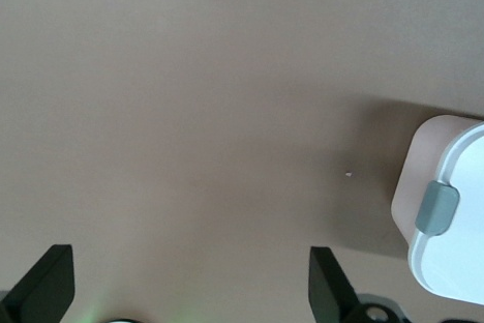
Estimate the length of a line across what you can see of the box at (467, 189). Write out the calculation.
True span ≈ 23.2 cm
Edges: (467, 119), (467, 300)
Span in the image = 300 − 119 = 181 px
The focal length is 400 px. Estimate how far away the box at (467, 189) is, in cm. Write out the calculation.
Depth = focal length × true span / span in the image = 400 × 23.2 / 181 = 51.3 cm
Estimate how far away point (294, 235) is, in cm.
66.7
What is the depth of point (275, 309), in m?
0.703
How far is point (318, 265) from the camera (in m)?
0.136
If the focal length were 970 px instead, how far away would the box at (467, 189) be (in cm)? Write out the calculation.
Depth = focal length × true span / span in the image = 970 × 23.2 / 181 = 124.3 cm
